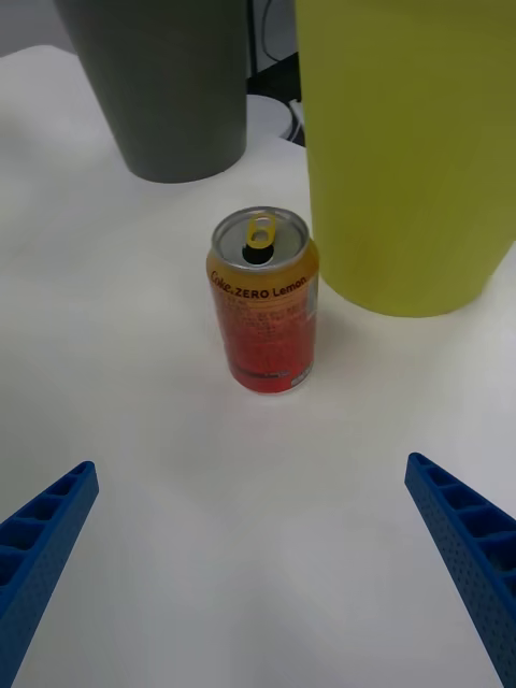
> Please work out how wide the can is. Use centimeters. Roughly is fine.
I'd say 6 centimeters.
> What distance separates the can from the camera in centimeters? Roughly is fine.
Somewhere near 23 centimeters.
